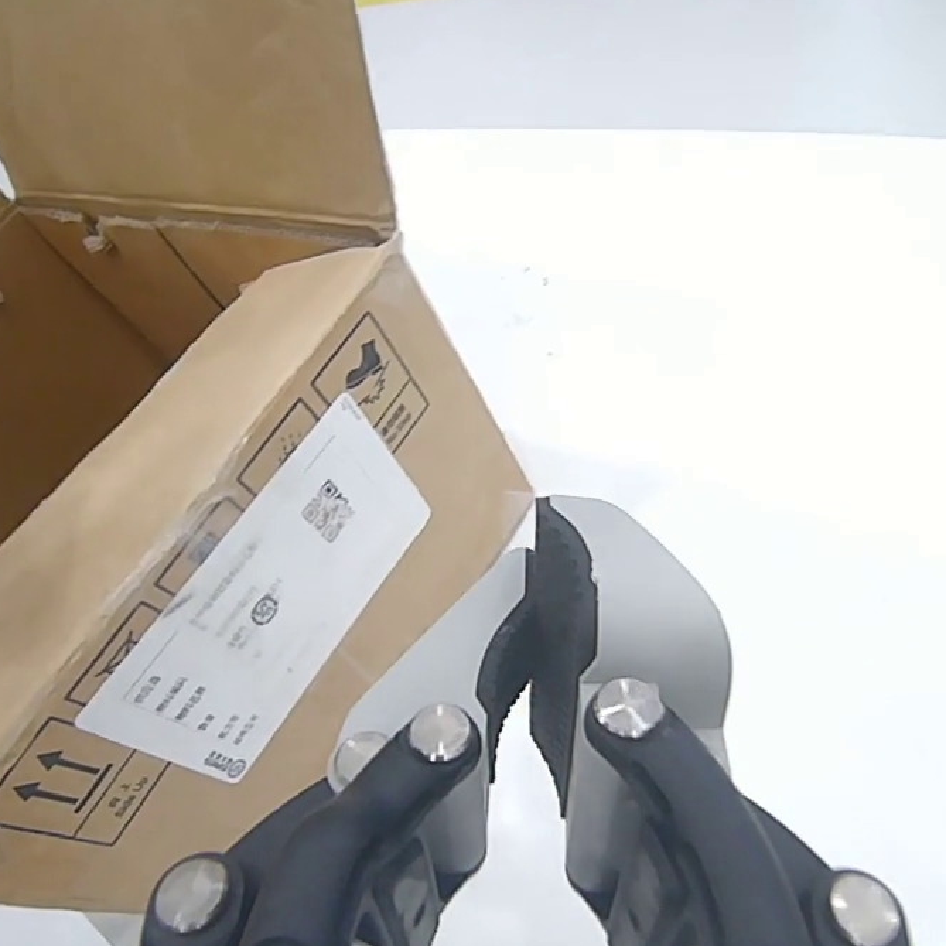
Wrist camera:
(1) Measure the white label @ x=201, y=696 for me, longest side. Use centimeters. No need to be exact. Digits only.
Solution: 13
